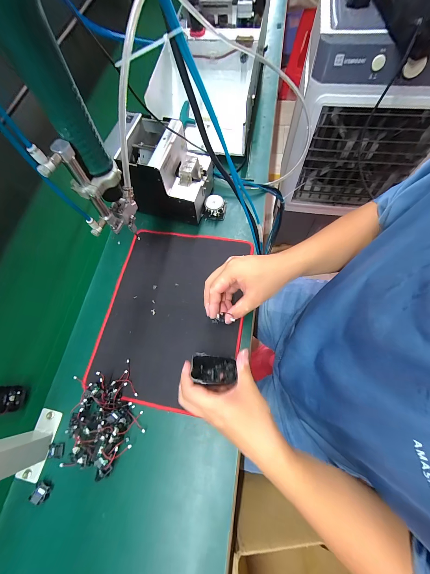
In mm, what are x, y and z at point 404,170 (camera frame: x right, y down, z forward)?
(593, -366, 707)

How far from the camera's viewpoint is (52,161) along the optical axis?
19.9 cm

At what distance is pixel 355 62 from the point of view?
510 mm

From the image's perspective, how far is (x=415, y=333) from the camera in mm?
204

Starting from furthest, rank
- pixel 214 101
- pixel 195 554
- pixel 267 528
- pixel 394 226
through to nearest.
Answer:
pixel 214 101 → pixel 267 528 → pixel 195 554 → pixel 394 226

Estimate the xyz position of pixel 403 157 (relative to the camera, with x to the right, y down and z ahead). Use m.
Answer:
(0.563, -0.387, 0.675)

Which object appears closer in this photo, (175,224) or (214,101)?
(175,224)

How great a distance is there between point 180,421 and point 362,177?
2.972 feet

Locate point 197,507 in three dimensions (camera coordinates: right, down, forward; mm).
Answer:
(-26, 326, 334)

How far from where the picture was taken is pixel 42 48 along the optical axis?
0.16m

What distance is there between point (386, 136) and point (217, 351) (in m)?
0.76

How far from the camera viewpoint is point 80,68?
0.54 m

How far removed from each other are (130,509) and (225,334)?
0.30 metres

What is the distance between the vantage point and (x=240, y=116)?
2.187ft

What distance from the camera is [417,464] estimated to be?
0.641 ft

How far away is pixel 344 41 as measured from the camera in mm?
496

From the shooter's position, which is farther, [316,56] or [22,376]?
[316,56]

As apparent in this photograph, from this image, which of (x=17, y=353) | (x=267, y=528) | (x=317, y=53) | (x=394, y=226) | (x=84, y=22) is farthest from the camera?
(x=317, y=53)

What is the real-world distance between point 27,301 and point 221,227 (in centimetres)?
45.4

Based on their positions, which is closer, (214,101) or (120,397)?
(120,397)

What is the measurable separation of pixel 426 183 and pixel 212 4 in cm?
58.7

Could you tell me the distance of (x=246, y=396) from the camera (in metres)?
0.32

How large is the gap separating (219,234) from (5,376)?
1.670 ft
